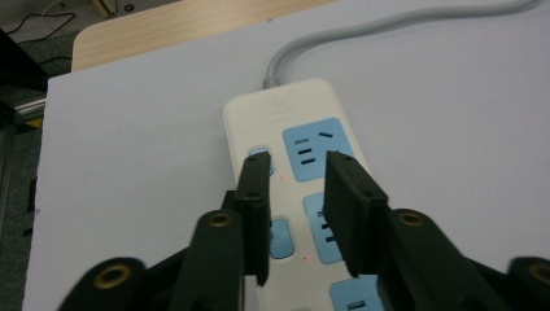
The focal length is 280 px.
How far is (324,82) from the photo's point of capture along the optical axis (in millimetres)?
176

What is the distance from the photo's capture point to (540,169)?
17.0cm

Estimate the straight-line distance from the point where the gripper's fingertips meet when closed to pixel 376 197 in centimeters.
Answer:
4.3

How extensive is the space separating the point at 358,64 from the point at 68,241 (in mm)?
236

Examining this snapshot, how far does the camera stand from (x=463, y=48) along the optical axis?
0.719 feet

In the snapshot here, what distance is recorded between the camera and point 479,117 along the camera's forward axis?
0.190m

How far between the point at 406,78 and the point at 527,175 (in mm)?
97

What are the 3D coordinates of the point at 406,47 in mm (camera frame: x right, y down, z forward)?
(107, -87, 224)

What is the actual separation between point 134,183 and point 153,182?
14 mm

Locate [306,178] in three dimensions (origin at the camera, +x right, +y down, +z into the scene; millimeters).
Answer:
(17, 12, 147)

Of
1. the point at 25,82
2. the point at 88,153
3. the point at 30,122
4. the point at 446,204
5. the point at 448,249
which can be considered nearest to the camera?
the point at 448,249

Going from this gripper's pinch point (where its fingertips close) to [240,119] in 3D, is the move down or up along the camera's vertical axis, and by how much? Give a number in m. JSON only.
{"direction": "up", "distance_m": 0.028}

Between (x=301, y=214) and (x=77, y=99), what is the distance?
20.9 cm

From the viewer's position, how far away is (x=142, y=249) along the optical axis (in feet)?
0.547

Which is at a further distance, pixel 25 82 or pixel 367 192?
pixel 25 82

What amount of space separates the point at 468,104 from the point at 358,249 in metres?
0.176

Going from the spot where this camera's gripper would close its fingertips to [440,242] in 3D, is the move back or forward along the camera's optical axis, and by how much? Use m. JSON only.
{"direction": "back", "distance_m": 0.051}

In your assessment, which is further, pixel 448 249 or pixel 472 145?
pixel 472 145

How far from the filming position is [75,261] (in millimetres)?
167

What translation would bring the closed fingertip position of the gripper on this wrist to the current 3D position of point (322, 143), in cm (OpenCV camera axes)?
(1.6, -1.3, 4.3)

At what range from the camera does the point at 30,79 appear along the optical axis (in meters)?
1.008

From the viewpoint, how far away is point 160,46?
0.278 metres

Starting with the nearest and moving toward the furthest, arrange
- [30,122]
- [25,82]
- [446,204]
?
[446,204], [25,82], [30,122]

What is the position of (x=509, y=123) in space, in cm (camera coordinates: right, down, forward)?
(15.7, -2.1, 18.6)

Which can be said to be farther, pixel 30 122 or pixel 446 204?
pixel 30 122

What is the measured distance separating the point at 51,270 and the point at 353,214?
7.30 inches

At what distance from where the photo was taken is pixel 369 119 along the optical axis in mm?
196
